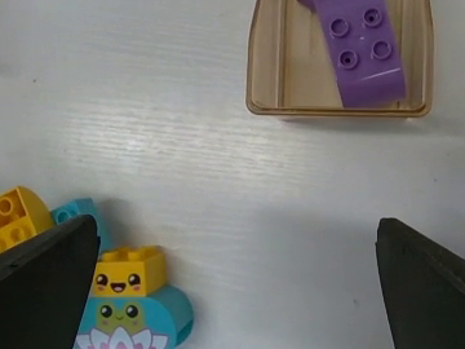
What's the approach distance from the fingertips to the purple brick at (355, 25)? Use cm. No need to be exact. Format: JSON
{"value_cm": 13}

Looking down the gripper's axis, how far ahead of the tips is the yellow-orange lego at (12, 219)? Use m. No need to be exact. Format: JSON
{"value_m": 0.06}

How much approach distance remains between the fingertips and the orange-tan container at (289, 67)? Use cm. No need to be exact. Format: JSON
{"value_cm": 15}

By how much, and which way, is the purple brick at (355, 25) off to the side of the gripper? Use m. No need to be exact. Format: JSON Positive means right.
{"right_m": 0.05}

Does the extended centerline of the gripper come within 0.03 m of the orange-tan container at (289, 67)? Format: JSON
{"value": false}

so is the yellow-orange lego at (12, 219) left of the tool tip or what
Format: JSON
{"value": true}

